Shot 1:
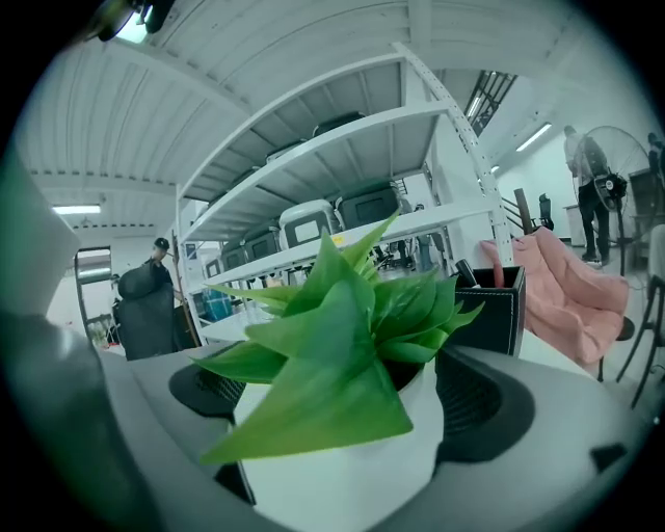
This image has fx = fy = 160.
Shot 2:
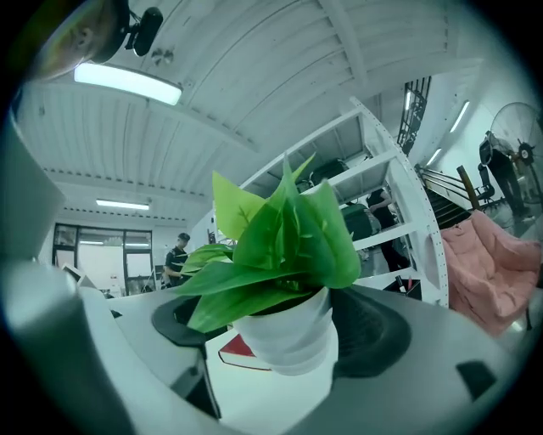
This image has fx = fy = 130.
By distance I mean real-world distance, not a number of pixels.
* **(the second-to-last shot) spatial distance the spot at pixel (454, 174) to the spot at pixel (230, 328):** 192.6 centimetres
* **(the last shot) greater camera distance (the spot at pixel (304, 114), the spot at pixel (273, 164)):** the spot at pixel (304, 114)
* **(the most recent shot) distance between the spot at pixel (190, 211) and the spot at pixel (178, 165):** 219.7 centimetres
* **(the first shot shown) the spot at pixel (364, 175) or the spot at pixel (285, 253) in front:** the spot at pixel (285, 253)
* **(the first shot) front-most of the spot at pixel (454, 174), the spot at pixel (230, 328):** the spot at pixel (454, 174)
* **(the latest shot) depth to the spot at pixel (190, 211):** 380.0 centimetres
